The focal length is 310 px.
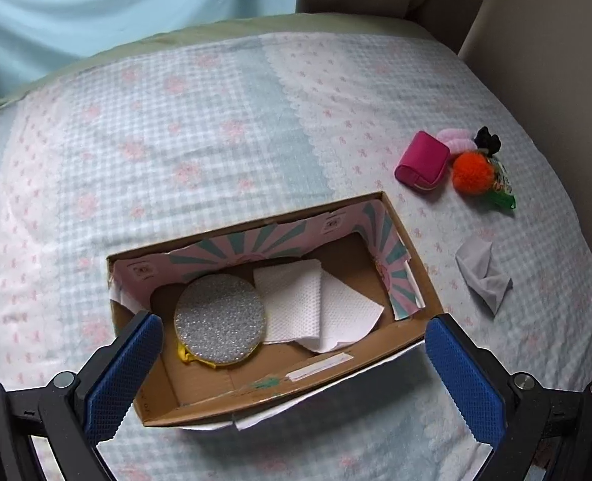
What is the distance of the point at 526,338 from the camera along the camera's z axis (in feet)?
1.252

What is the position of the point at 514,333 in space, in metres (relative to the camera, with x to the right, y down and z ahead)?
(0.341, 0.151, 0.386)

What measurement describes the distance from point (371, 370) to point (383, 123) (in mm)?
408

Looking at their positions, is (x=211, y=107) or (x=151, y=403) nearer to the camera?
(x=151, y=403)

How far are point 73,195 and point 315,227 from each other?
0.382 metres

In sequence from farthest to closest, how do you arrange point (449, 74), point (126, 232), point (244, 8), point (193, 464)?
point (244, 8)
point (449, 74)
point (126, 232)
point (193, 464)

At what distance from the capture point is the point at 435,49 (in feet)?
2.138

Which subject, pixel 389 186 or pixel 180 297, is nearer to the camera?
pixel 180 297

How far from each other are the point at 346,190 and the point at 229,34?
0.457 m

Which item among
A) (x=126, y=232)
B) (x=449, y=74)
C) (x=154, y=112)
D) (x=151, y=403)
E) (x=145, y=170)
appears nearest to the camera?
(x=151, y=403)

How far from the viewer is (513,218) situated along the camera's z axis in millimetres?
471

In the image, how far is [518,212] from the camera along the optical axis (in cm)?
47.7

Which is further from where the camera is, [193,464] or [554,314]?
[554,314]

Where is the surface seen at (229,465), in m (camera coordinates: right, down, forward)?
(-0.078, 0.264, 0.290)

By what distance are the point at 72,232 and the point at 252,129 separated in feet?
1.079

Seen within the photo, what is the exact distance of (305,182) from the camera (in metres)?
0.454

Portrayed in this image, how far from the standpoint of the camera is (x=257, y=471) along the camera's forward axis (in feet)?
0.955

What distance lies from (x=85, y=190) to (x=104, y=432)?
45.8 cm

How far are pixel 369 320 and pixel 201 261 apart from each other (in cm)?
21.4

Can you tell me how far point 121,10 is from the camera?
1.987ft

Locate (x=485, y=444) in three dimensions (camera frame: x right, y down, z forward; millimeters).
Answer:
(267, 295, 310)

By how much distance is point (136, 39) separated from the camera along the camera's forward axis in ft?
2.363

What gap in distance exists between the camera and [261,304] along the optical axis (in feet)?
1.190
